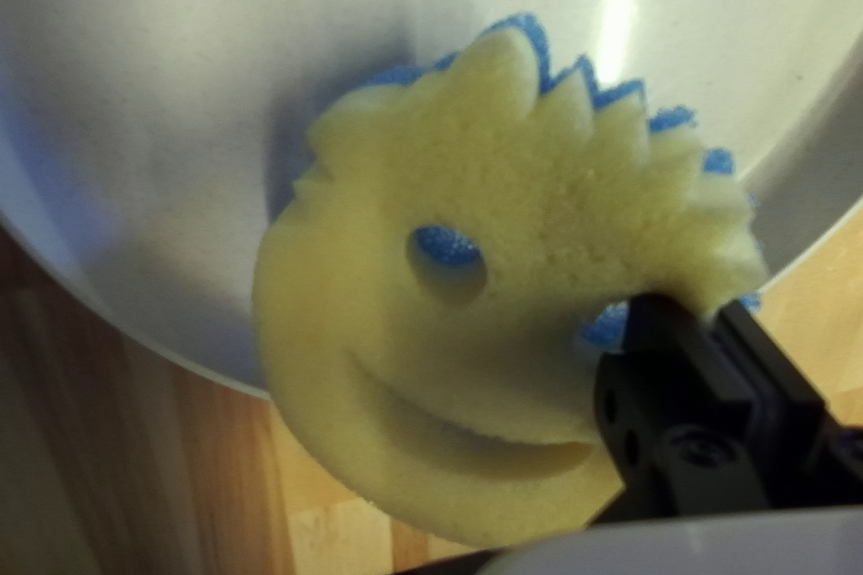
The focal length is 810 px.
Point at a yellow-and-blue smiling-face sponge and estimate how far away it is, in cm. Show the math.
Position in the image: (355, 320)
Edges: (343, 483), (619, 85)
Span in the image = √((619 − 343)² + (483 − 85)²) = 484 px
Real span ≈ 9.5 cm
Depth = focal length × real span / span in the image = 810 × 9.5 / 484 = 15.9 cm
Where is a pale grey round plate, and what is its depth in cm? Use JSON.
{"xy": [124, 108], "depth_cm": 17.7}
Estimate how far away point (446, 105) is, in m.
0.134
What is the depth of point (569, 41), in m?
0.196
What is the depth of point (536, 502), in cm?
16.9
